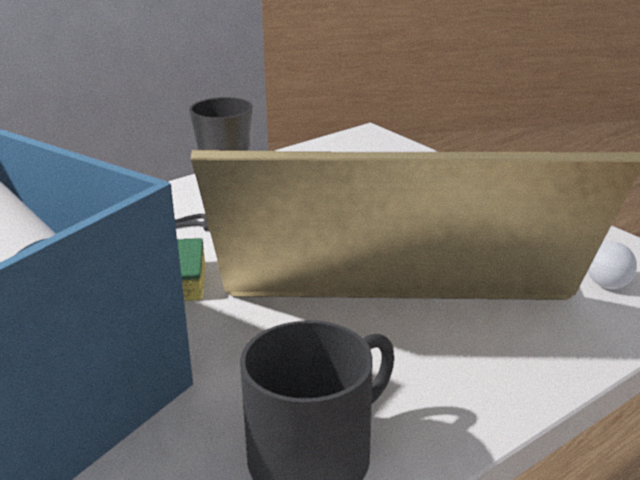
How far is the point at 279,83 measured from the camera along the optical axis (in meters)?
3.32

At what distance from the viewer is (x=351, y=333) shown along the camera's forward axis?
527 millimetres

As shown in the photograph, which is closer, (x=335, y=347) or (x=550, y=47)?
(x=335, y=347)

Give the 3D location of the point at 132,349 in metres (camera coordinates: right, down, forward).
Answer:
(-0.128, 0.074, 0.543)

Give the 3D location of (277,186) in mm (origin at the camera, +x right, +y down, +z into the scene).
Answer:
(-31, -39, 578)

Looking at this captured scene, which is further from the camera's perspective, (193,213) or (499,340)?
(193,213)

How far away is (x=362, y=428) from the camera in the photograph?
502 mm

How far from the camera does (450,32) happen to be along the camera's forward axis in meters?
3.32

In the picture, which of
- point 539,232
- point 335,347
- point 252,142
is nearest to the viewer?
point 335,347

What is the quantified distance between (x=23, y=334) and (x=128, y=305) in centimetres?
8.2

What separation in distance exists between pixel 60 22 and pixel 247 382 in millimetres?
761

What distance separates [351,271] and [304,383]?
5.64 inches

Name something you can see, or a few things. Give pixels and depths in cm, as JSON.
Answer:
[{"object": "mug", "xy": [311, 424], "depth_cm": 47.6}, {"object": "cup", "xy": [222, 128], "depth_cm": 87.8}]

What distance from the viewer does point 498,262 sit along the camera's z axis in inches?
26.01

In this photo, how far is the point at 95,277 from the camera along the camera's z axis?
1.627ft

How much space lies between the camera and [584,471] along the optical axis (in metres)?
1.75

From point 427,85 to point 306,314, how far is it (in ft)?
9.38

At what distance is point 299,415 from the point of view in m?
0.47
